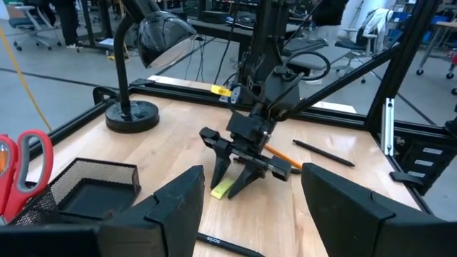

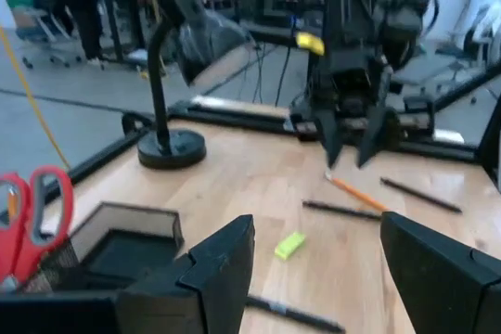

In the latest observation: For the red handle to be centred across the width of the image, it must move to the right.
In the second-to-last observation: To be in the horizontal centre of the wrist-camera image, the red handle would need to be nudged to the right.
